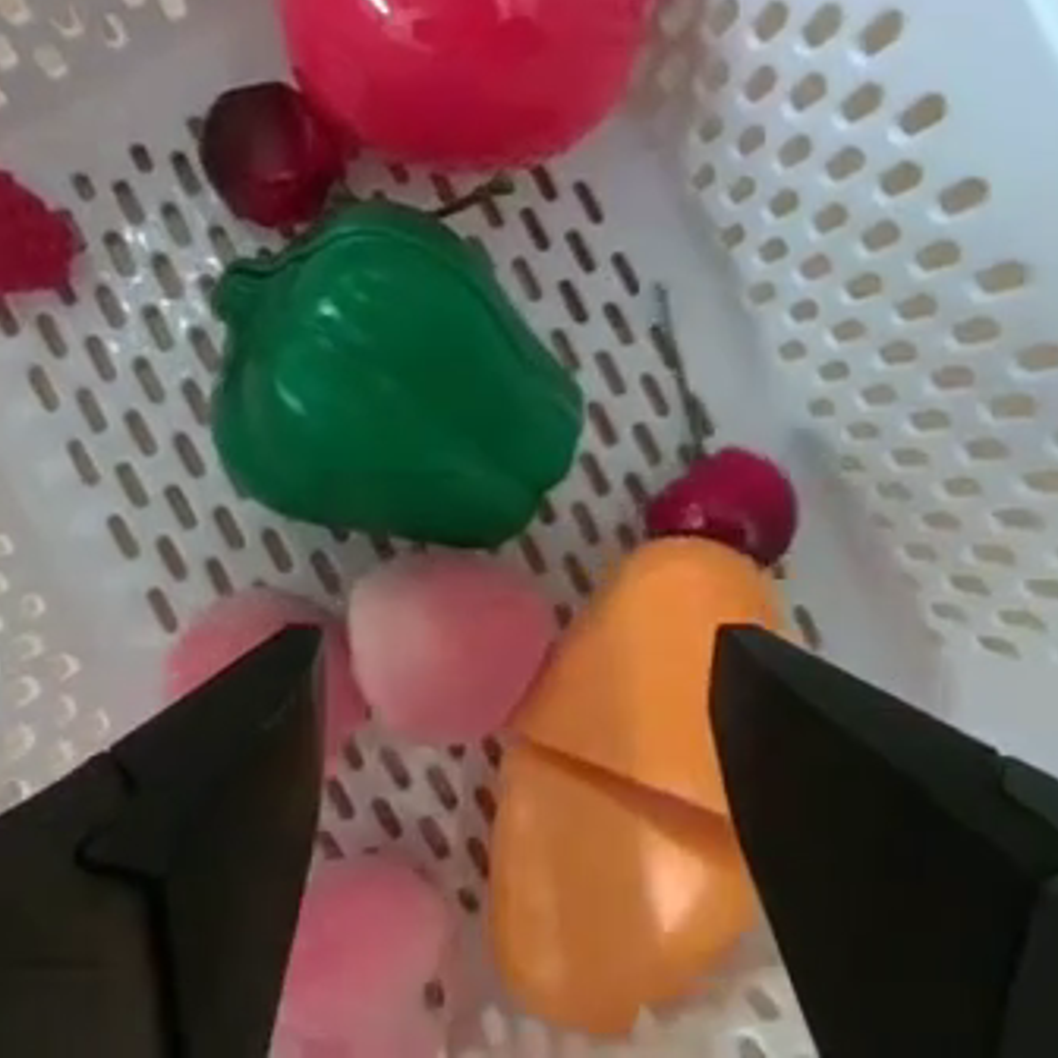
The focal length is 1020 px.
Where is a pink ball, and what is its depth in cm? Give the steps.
Position in the image: (451, 647)
Opposite edges: (351, 650), (549, 650)
Size in pixels = 549 - 351 = 198 px
True size ≈ 3.1 cm
Distance from the camera = focal length * true size / size in pixels = 1020 * 3.1 / 198 = 16.0 cm
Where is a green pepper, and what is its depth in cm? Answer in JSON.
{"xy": [392, 382], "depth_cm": 13.7}
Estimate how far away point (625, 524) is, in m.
0.182
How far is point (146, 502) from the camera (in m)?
0.175
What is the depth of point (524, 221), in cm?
18.2
